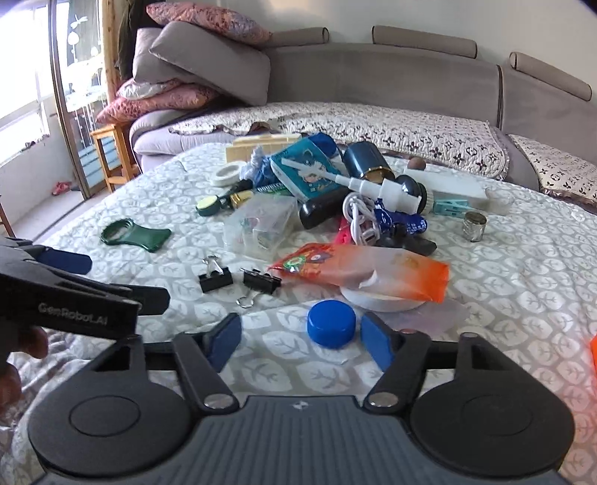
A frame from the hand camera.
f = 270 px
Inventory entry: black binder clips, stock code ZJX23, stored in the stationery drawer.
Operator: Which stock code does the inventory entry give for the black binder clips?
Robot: The stock code for the black binder clips is ZJX23.
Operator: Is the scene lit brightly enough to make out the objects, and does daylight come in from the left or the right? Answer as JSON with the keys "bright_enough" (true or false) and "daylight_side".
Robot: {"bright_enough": true, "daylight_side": "left"}
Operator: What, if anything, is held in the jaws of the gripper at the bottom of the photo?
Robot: Nothing is held
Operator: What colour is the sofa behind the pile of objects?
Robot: Grey
Operator: Tell me the distance between the spot seen at (307, 173) and the blue bottle cap seen at (331, 328). Measure in mm. A rough figure will do.
Robot: around 180 millimeters
